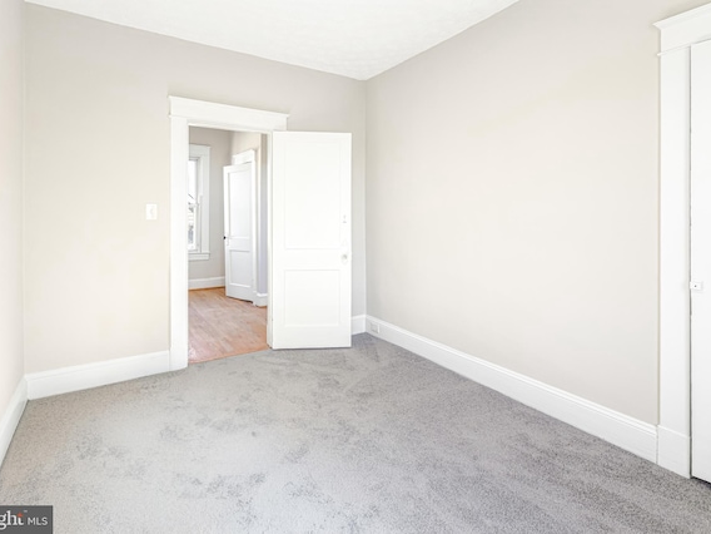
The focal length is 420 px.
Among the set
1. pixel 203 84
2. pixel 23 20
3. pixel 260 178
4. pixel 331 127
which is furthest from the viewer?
pixel 260 178

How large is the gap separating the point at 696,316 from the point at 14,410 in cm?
377

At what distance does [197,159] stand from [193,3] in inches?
197

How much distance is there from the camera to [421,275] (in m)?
3.84

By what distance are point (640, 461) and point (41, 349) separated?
386cm

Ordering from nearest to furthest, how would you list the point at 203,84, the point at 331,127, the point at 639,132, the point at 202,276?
the point at 639,132, the point at 203,84, the point at 331,127, the point at 202,276

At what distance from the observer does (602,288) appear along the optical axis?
237 centimetres

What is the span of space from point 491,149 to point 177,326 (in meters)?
2.88

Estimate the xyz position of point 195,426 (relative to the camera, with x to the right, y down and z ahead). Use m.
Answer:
(-0.96, 0.97, 2.56)

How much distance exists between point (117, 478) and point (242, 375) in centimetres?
139

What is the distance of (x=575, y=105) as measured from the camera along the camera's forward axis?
246 centimetres

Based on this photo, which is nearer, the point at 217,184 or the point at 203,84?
the point at 203,84

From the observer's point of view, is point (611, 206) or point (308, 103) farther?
point (308, 103)

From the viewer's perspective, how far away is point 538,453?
7.29 feet

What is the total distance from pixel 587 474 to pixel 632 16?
7.75ft

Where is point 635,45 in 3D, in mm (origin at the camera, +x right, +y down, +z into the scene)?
(1474, -1164, 2161)

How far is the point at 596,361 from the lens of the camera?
7.93ft

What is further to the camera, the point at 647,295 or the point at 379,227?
the point at 379,227

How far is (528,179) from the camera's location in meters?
2.76

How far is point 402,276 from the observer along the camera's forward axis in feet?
13.4

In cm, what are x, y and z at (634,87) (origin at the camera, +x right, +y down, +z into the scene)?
(147, -95, 217)

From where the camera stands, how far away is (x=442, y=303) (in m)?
3.59

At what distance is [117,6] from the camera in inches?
117
